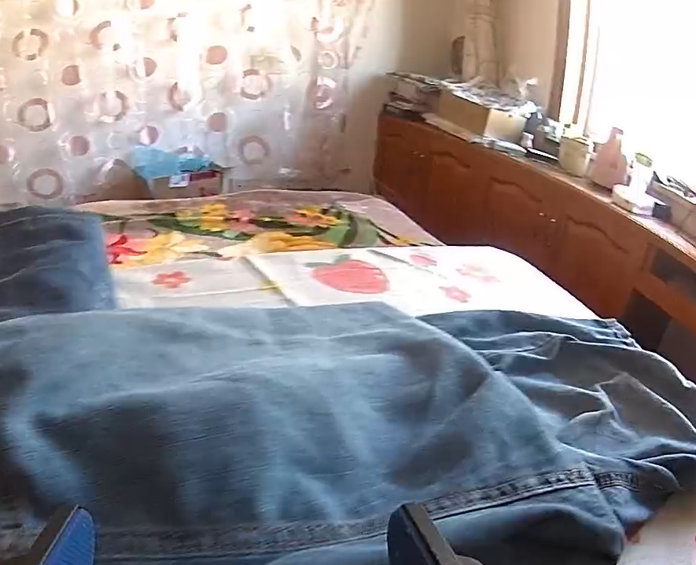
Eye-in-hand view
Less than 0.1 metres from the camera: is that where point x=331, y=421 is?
No.
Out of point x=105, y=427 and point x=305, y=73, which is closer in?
Point x=105, y=427.
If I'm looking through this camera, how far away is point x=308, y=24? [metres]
1.99 metres.
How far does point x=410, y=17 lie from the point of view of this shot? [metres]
2.22 metres.
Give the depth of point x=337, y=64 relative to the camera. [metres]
2.13 metres.
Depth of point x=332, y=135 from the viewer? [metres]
2.29 metres.
